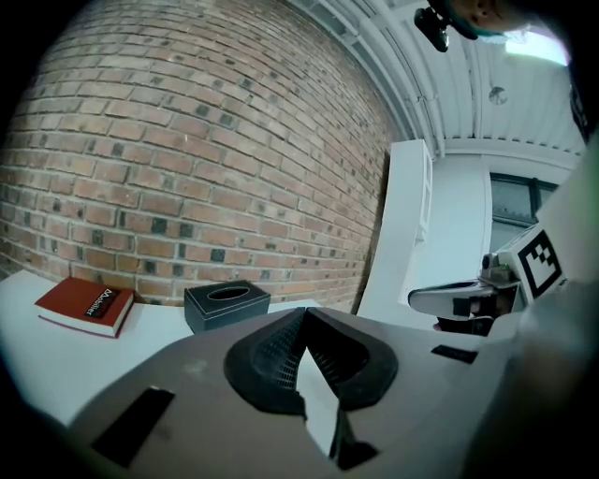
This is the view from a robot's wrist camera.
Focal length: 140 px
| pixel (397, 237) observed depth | 82 centimetres |
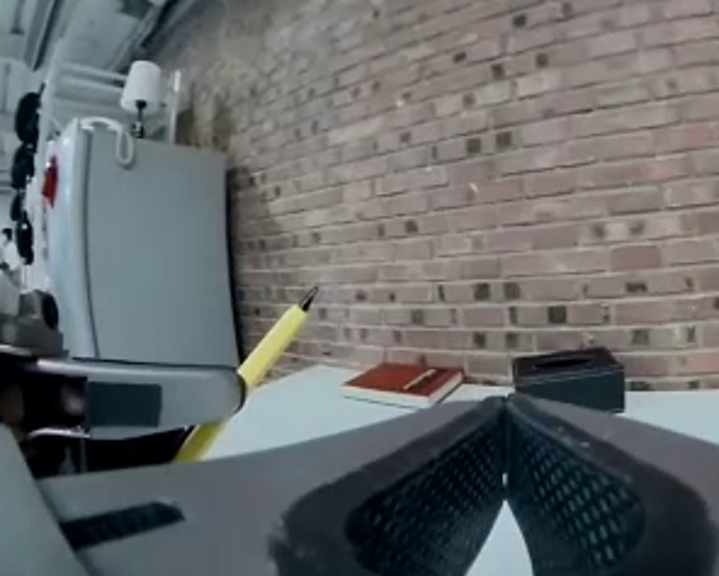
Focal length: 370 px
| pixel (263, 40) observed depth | 132 centimetres |
